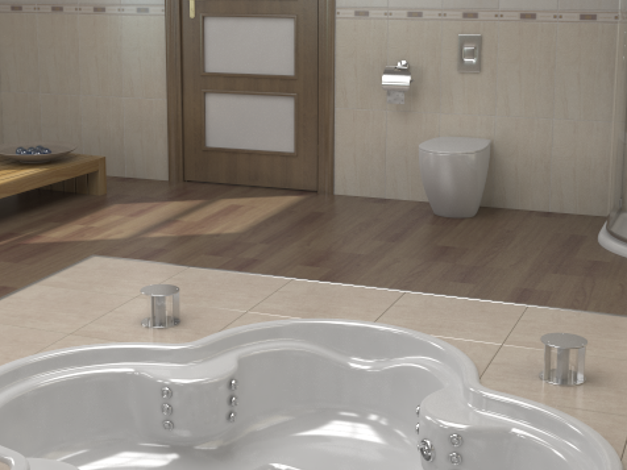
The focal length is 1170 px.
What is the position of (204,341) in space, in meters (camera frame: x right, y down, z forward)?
(-0.39, 0.38, 4.20)

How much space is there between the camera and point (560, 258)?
17.8 feet

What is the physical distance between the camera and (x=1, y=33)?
7298 millimetres

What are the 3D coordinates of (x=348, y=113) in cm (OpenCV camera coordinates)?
(20, -69, 660)

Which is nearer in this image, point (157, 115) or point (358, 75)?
point (358, 75)

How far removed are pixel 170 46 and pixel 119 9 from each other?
1.35 feet

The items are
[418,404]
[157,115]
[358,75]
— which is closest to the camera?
[418,404]

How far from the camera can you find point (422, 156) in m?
6.03

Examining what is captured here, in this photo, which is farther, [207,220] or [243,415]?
[207,220]

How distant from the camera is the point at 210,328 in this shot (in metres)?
4.40

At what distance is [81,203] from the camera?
255 inches

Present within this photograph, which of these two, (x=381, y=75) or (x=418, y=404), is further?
(x=381, y=75)

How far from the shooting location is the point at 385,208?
639 cm

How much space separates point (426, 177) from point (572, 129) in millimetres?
821

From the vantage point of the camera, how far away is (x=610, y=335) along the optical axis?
438 centimetres

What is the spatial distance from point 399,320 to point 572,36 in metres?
2.30

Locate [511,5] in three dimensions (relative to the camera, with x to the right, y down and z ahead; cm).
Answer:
(104, -120, 615)

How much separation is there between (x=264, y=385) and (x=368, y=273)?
97 centimetres

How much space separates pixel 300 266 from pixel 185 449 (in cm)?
132

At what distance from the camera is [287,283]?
196 inches

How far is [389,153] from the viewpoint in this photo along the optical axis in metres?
6.57

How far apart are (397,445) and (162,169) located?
327cm

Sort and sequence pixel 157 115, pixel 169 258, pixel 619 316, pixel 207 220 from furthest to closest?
pixel 157 115, pixel 207 220, pixel 169 258, pixel 619 316
